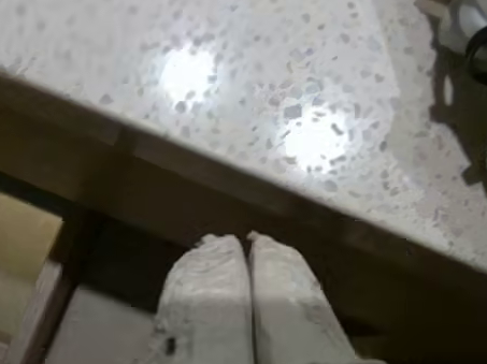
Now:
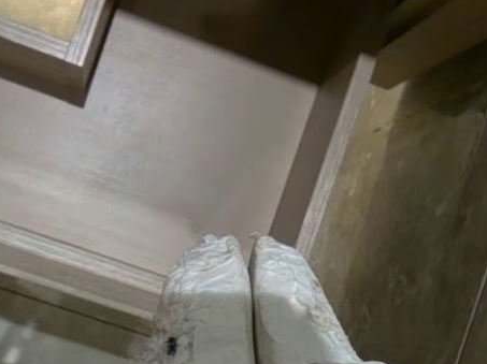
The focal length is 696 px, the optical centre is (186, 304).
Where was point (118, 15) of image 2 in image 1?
[77, 291]
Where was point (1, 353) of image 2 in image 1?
out of view
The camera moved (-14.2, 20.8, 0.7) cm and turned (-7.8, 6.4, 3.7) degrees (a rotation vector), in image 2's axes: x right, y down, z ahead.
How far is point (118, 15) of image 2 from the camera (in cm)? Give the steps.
In image 1: (77, 291)
Lens distortion: small
Without the rotation = (77, 291) rotated by (7.8, -6.4, -3.7) degrees = (-10, 204)
Shift in y = 204 - 15 = 189 px
Pixels from centre = 204 - 304 = -100 px
Depth = (focal length × move down - pixels from centre × move ahead) / shift = (696 × 20.8 - (-100) × 0.7) / 189 = (14476.8 - (-70)) / 189 = 14546.8 / 189 = 77.0 cm
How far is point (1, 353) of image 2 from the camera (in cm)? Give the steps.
In image 1: out of view, so can't triangulate
Depth ≈ 102.2 cm
